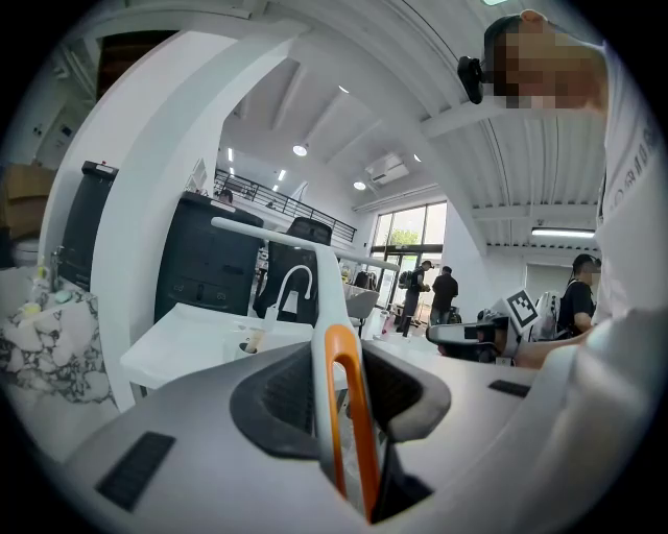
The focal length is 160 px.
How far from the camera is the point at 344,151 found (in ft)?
15.99

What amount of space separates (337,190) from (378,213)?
2.01m

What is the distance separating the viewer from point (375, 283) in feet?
19.87

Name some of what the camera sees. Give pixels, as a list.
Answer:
- squeegee [333,282]

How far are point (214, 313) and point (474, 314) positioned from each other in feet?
15.50

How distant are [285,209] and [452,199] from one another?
5.30 metres

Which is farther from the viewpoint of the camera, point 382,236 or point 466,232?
point 382,236

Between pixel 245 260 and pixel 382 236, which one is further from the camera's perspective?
pixel 382 236

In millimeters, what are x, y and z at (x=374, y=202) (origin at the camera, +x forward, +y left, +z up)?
(6114, -1600, 2516)

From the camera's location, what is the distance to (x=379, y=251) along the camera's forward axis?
628.4cm

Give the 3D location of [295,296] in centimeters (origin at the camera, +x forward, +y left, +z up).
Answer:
(105.9, 27.1, -22.7)

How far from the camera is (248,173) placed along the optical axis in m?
4.80

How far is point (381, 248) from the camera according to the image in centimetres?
622.0

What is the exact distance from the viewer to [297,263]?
1062mm

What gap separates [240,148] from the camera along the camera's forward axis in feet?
14.05

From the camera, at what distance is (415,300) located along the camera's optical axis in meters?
2.95

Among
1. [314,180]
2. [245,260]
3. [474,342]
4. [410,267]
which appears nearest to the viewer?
[474,342]

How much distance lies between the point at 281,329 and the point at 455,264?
459.3 cm
